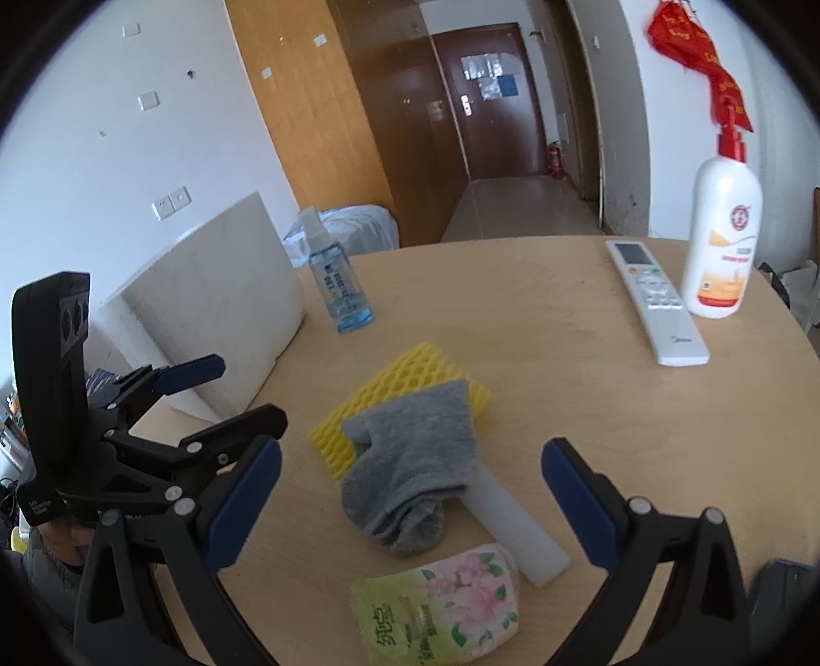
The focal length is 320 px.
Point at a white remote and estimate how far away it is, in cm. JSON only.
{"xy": [673, 334], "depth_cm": 17.1}
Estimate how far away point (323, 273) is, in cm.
27.4
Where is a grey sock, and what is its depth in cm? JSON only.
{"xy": [416, 452], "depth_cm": 14.9}
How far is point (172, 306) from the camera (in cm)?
19.0
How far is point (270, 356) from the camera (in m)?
0.30
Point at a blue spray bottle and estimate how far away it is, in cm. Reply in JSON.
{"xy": [343, 294], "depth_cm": 28.9}
